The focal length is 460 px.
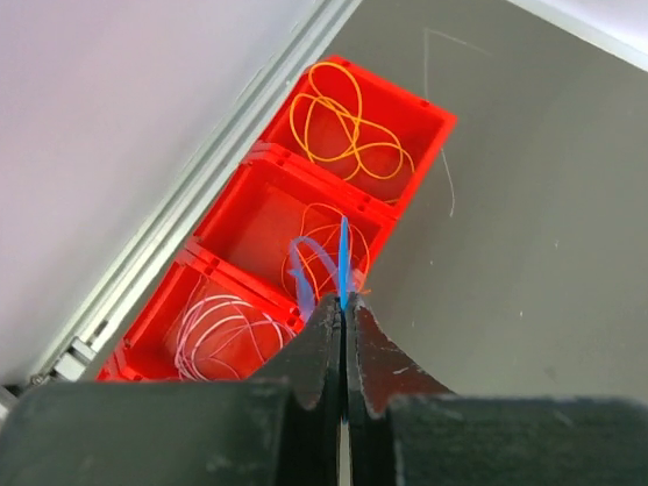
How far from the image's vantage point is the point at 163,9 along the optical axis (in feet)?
1.352

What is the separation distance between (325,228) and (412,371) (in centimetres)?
41.0

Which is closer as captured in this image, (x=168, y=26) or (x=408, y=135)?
(x=168, y=26)

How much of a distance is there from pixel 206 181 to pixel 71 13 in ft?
0.750

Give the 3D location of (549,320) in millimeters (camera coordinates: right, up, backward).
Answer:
(233, -80, -456)

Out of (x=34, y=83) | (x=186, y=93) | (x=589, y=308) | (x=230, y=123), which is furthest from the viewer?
(x=230, y=123)

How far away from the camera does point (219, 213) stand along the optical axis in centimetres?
46.5

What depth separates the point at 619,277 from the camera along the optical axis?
460 mm

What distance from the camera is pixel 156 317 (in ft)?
1.465

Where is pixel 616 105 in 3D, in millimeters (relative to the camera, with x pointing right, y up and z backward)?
(336, 159, -506)

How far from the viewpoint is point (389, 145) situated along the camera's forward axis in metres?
0.508

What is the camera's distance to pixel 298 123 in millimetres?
502

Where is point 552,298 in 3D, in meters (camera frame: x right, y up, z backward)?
(0.237, -0.058, -0.461)

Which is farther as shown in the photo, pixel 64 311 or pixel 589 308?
pixel 64 311

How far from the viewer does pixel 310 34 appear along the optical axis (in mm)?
579

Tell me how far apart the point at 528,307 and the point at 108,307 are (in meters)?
0.459

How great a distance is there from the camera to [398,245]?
48.8cm

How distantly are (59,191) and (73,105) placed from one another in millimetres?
87

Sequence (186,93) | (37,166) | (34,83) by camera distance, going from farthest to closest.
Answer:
(186,93), (37,166), (34,83)

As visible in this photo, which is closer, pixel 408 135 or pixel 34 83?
pixel 34 83

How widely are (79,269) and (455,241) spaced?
0.418 m

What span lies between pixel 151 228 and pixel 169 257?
79 mm

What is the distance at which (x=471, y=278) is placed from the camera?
0.473m
